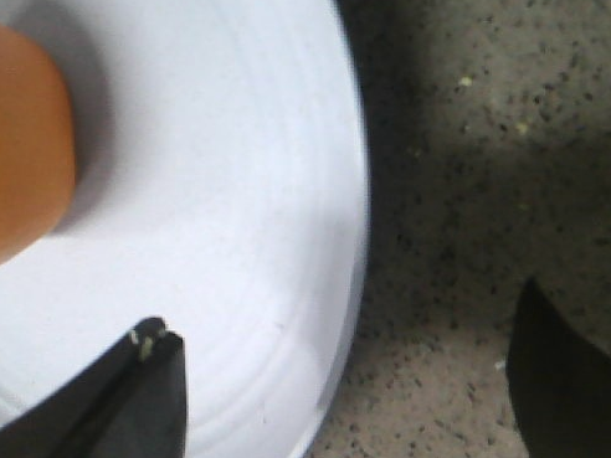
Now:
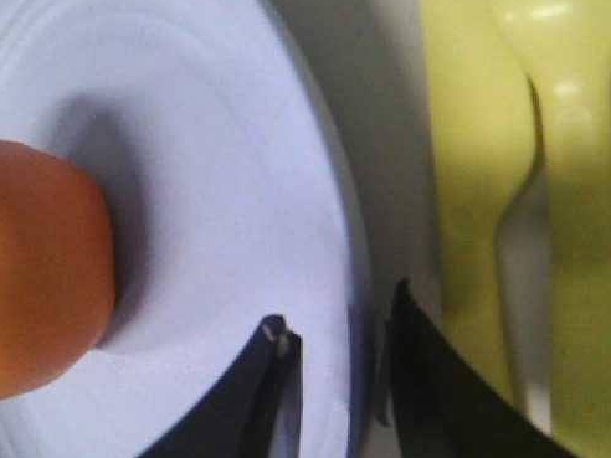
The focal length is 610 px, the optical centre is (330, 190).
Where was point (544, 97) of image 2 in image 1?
out of view
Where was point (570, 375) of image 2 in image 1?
out of view
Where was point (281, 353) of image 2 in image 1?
on the gripper
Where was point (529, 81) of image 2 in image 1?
out of view
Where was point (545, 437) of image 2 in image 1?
on the gripper
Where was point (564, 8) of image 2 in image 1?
out of view
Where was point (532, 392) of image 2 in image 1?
out of view
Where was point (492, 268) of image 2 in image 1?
out of view
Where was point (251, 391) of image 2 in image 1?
on the gripper
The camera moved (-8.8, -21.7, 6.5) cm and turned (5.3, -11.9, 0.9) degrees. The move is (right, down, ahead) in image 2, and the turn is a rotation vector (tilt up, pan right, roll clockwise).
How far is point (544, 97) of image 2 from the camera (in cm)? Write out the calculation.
Match in image 1: out of view, so can't triangulate
Estimated depth: about 11.3 cm
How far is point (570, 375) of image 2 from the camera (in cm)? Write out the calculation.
Match in image 1: out of view, so can't triangulate
Estimated depth: about 11.4 cm
